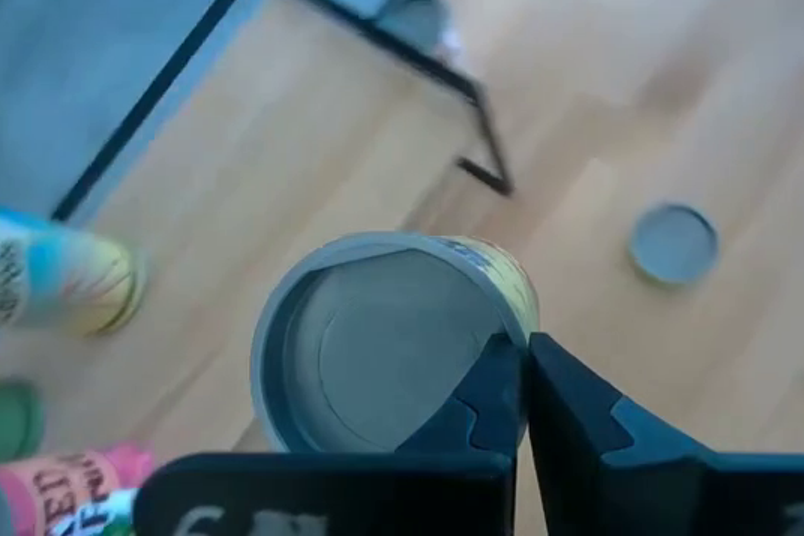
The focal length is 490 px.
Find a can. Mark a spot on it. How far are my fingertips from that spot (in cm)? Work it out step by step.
Where the fingertips would meet: pixel (515, 356), depth ≈ 11.0 cm
Can: pixel (65, 275), depth ≈ 27.8 cm
Forward = object depth - fingertip depth = 27.8 - 11.0 = 16.8 cm
Right of the fingertips ≈ -24.5 cm
Down from the fingertips ≈ -1.7 cm
Total distance = √(forward² + right² + down²) = √(16.8² + (-24.5)² + (-1.7)²) = 29.8 cm
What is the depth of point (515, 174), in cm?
45.0
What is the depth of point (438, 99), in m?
0.31
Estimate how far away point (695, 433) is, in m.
0.38
